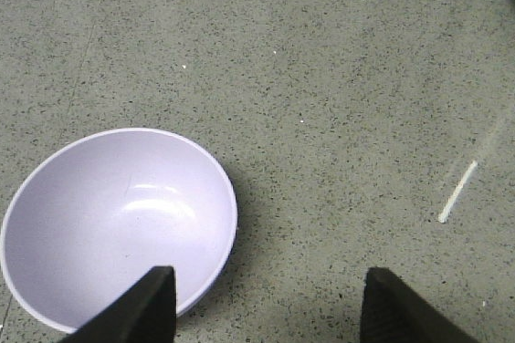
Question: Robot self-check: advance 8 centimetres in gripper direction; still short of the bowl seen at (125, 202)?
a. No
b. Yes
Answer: b

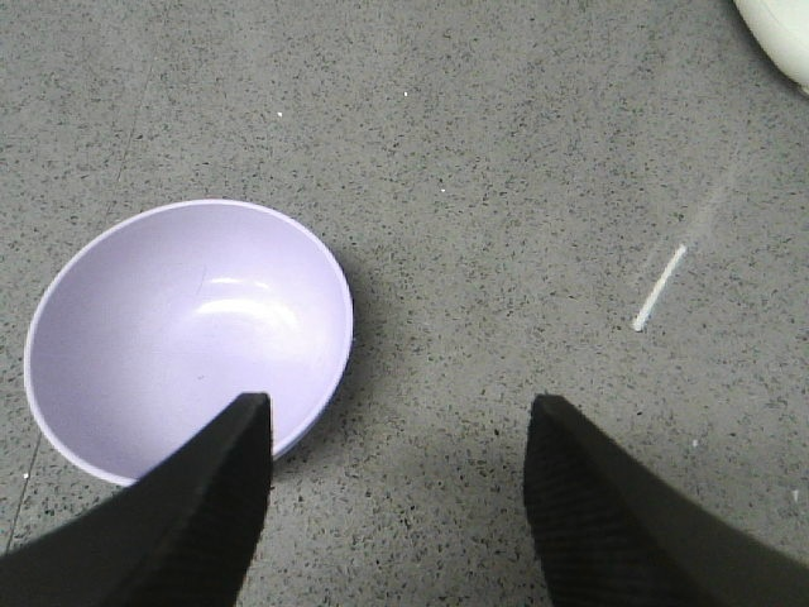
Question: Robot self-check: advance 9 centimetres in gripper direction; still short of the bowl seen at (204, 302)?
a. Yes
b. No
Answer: a

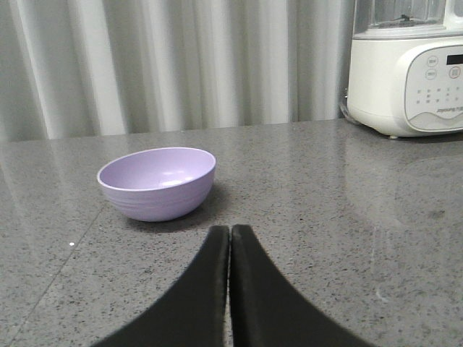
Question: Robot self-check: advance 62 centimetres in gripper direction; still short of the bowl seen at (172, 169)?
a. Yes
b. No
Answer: b

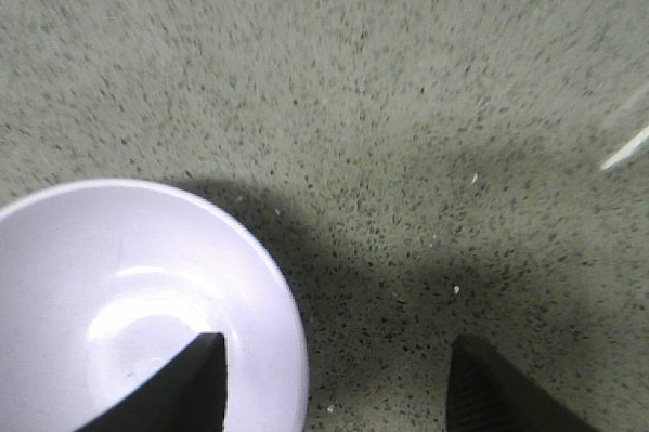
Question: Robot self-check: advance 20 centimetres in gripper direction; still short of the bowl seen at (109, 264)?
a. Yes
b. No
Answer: b

